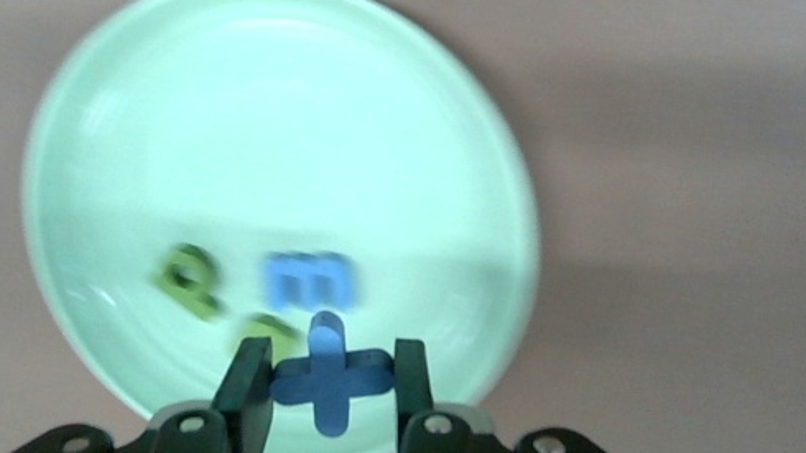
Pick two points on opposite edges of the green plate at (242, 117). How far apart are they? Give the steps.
Physical size ≈ 19.7 cm
Edge pixels: (23, 201), (528, 181)
Apparent size = √((528 − 23)² + (201 − 181)²) = 505 px
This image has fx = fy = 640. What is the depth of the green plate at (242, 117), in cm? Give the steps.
Distance = focal length × physical size ÷ apparent size = 640 × 19.7 ÷ 505 = 25.0 cm
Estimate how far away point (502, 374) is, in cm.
27.1
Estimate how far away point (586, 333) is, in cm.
26.0
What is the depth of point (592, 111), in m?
0.24
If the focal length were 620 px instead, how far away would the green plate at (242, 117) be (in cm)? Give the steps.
Distance = focal length × physical size ÷ apparent size = 620 × 19.7 ÷ 505 = 24.2 cm
